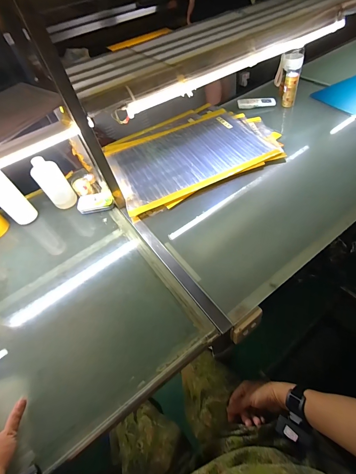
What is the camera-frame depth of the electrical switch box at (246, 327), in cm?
59.9
